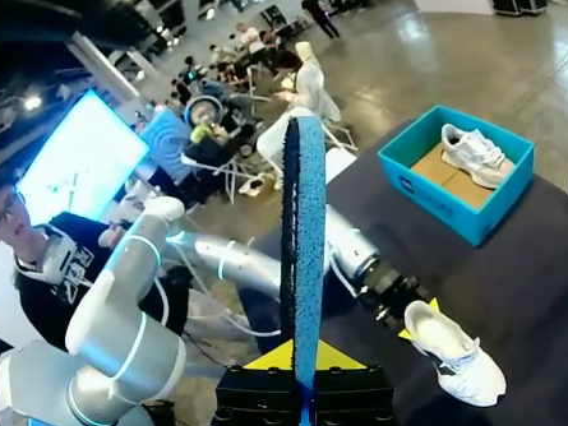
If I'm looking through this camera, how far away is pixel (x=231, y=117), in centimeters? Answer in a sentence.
Pixel (x=231, y=117) appears at a camera distance of 350.3 cm.
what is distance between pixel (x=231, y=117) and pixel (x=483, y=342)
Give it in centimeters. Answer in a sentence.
The distance from pixel (x=231, y=117) to pixel (x=483, y=342) is 366.5 cm.
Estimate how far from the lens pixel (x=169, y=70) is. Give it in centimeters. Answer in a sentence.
The camera is separated from pixel (x=169, y=70) by 580.4 cm.
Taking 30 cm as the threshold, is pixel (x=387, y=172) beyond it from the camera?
yes
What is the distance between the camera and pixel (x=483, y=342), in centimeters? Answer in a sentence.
Measured from the camera, pixel (x=483, y=342) is 40.5 cm away.
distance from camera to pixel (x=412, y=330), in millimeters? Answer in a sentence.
From where the picture was taken, pixel (x=412, y=330) is about 459 mm away.
